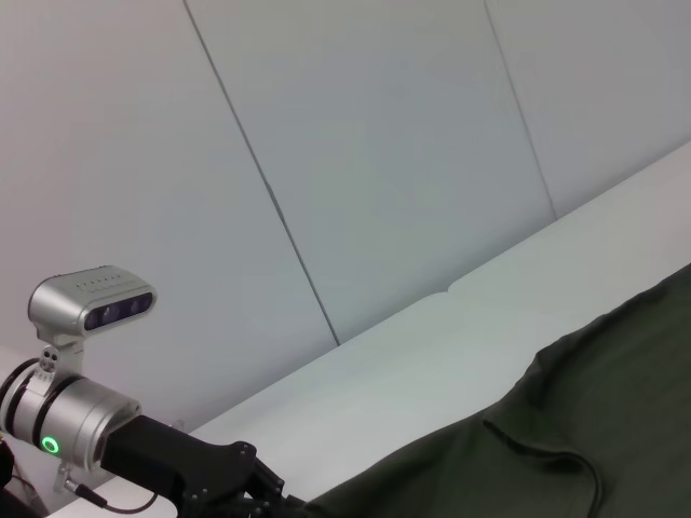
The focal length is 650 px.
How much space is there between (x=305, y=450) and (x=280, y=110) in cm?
40.9

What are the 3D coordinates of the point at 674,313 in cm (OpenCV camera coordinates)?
(28.0, 4.5, 57.3)

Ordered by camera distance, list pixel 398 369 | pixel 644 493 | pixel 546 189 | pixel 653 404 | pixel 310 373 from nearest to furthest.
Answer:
pixel 644 493 < pixel 653 404 < pixel 398 369 < pixel 310 373 < pixel 546 189

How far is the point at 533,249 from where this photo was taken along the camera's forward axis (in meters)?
0.89

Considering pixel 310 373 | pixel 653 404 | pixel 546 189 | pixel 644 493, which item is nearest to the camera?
pixel 644 493

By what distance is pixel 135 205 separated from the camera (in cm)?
75.4

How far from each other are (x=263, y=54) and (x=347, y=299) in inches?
12.85

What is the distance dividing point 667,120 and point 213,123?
71.2cm

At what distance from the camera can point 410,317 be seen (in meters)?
0.84

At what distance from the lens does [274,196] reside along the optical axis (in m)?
0.82

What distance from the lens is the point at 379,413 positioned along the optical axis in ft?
2.09

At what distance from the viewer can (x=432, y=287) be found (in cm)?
91.7

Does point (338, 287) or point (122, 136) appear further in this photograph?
point (338, 287)

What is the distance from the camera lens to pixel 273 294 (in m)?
0.83

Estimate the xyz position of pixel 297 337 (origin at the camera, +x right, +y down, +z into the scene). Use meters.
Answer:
(-0.070, 0.099, 0.852)

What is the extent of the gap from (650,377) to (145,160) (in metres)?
0.56

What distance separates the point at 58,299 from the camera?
17.83 inches

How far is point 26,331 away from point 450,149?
0.57 metres

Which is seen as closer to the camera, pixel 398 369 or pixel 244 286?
pixel 398 369

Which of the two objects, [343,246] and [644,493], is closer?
[644,493]

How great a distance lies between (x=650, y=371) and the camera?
1.663 ft

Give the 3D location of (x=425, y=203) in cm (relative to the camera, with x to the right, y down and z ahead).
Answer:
(10.2, -8.0, 89.8)

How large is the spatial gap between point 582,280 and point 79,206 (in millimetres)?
563
